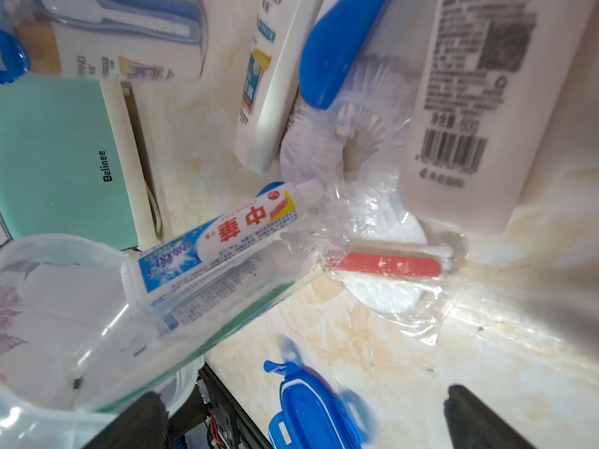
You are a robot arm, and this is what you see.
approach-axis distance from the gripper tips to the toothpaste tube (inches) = 1.8
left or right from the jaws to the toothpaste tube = left
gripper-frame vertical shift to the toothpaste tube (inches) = 1.3 up
